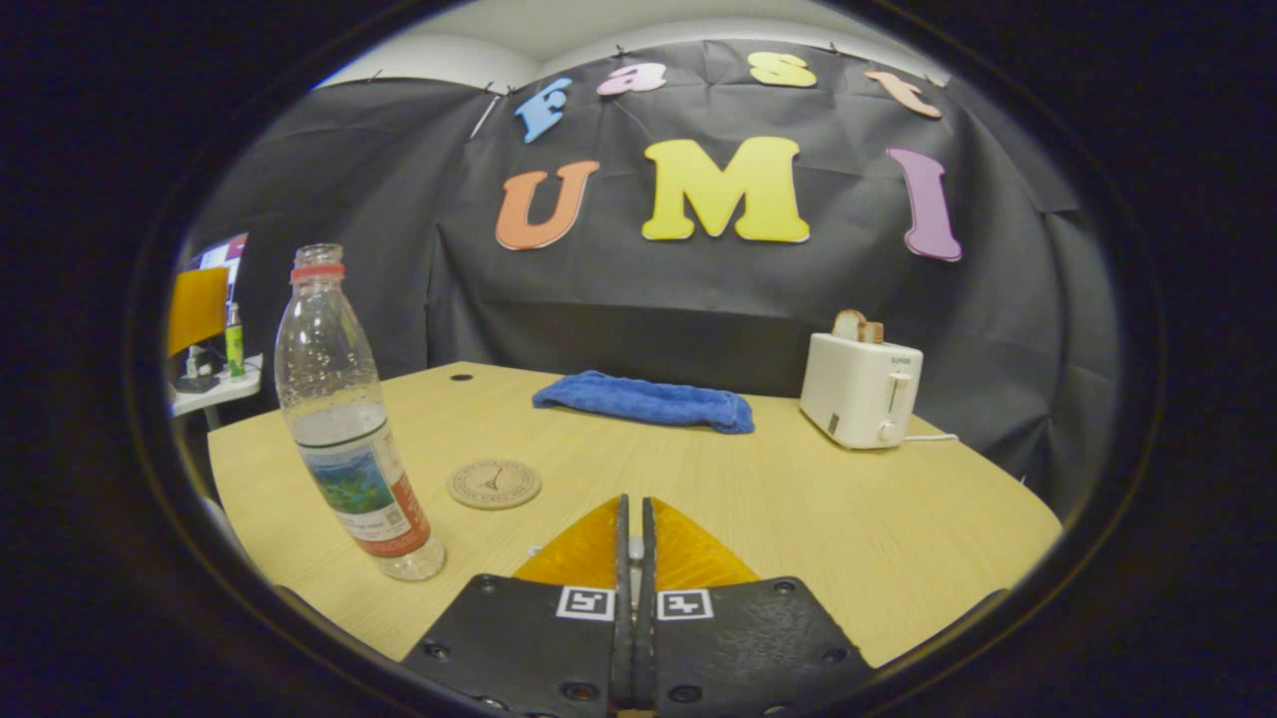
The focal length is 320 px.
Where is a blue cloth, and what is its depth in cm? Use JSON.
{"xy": [675, 405], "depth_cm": 49.5}
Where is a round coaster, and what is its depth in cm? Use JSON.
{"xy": [494, 485], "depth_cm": 25.5}
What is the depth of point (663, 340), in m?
0.659
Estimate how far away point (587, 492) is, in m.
0.272
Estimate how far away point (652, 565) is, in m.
0.085
